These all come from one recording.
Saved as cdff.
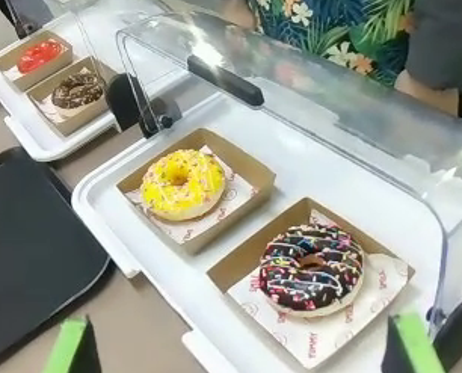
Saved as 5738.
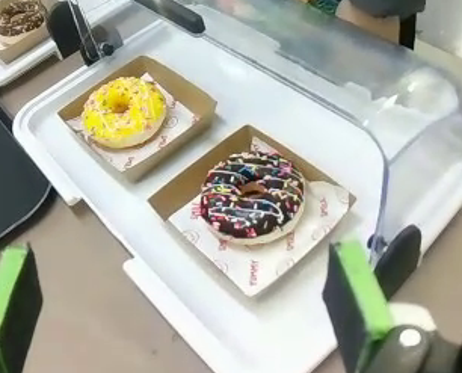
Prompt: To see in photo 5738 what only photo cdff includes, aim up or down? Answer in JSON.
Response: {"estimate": "up"}

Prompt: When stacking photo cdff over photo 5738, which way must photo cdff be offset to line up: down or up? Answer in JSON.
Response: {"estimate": "up"}

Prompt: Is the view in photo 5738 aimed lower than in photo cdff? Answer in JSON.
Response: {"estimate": "yes"}

